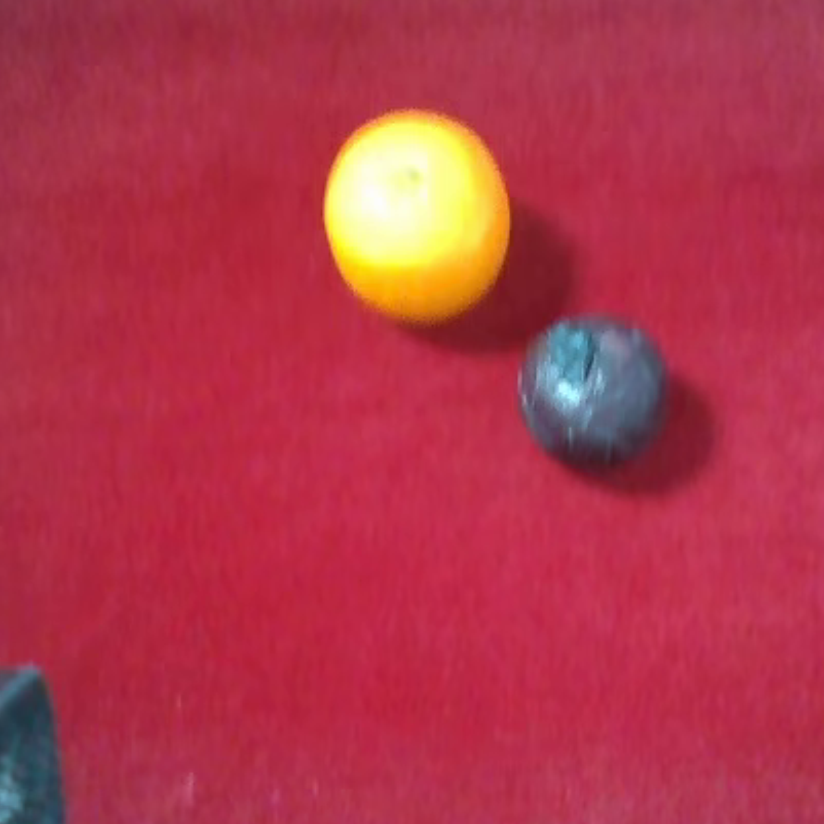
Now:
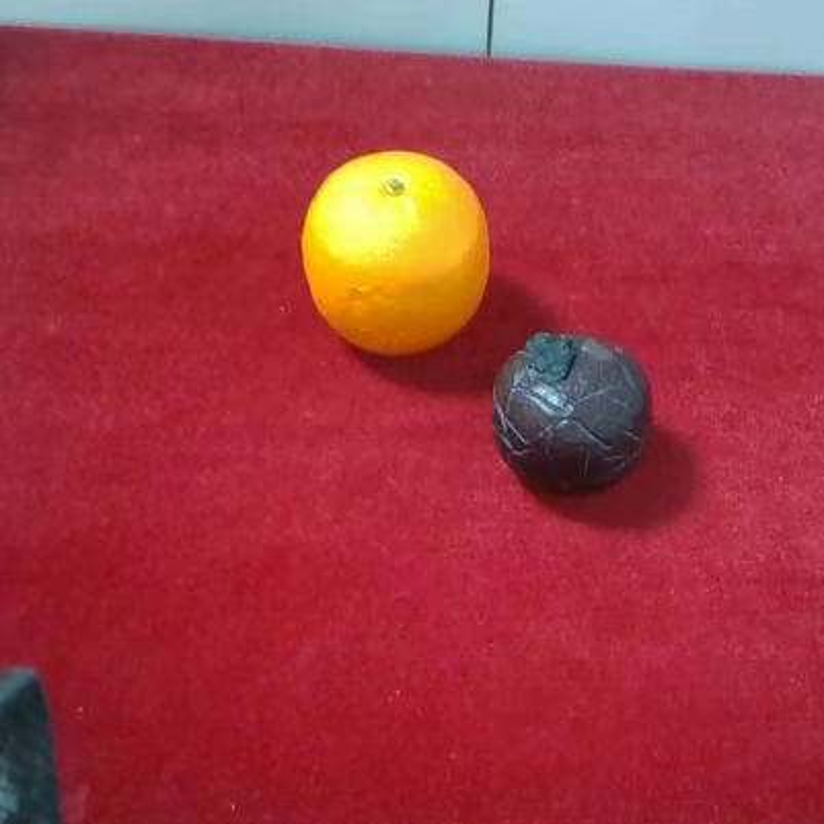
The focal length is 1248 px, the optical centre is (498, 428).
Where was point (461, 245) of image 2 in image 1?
[480, 228]
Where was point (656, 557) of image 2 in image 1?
[674, 523]
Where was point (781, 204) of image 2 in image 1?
[814, 87]
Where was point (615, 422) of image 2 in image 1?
[632, 421]
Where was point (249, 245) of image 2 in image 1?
[272, 185]
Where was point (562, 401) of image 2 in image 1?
[582, 402]
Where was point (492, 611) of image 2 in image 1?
[525, 588]
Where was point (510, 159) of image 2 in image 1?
[530, 48]
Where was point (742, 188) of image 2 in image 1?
[774, 68]
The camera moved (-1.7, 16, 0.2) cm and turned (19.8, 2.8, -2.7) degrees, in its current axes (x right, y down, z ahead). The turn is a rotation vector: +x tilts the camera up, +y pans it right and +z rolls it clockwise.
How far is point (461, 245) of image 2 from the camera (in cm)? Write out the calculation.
Same point in image 1: (480, 228)
Lens distortion: small
With the camera's turn undone = (480, 228) rotated by (-19.8, -2.8, 2.7) degrees = (417, 662)
Shift in y = 662 − 245 = 417 px
Pixels from centre = 662 − 428 = 234 px
Depth = (focal length × move down − pixels from centre × move ahead) / shift = (1248 × 16 − 234 × 0.2) / 417 = (19968 − 46.8) / 417 = 19921.2 / 417 = 47.8 cm
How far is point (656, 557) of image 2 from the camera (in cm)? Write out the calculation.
Same point in image 1: (674, 523)
Lens distortion: small
With the camera's turn undone = (674, 523) rotated by (-19.8, -2.8, 2.7) degrees = (609, 993)
Shift in y = 993 − 557 = 436 px
Pixels from centre = 993 − 428 = 565 px
Depth = (focal length × move down − pixels from centre × move ahead) / shift = (1248 × 16 − 565 × 0.2) / 436 = (19968 − 113) / 436 = 19855 / 436 = 45.5 cm
